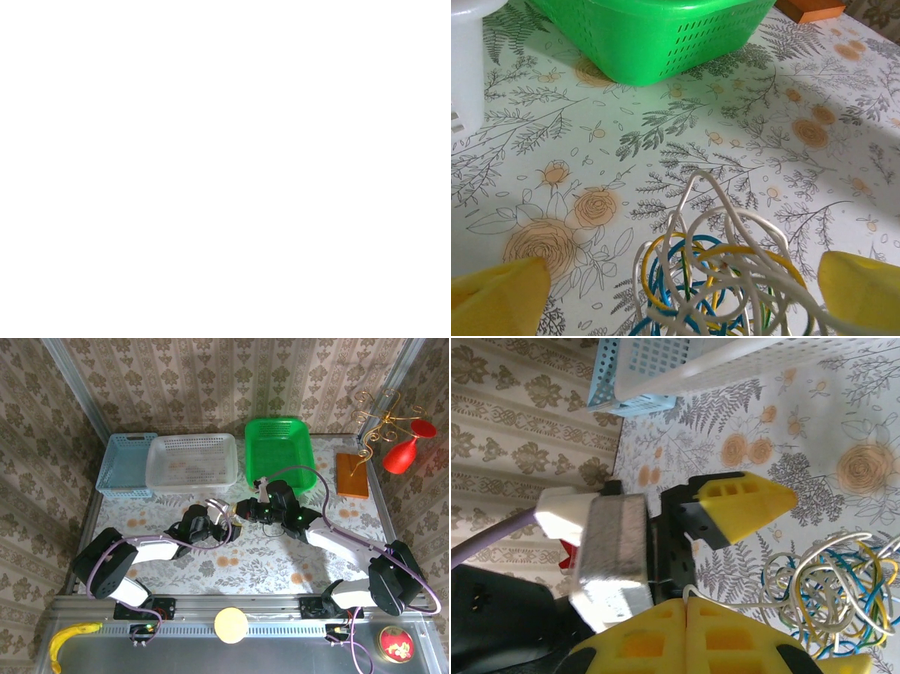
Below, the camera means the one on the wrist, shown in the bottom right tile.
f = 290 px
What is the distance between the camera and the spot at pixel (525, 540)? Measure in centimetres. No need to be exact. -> About 63 centimetres
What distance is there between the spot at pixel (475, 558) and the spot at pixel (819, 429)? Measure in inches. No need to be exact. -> About 26 inches
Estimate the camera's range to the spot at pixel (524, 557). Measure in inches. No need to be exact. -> About 25 inches
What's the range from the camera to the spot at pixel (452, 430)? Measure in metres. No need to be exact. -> About 0.54 metres
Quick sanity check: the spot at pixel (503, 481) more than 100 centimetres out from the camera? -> No
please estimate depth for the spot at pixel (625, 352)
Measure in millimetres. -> About 389 millimetres
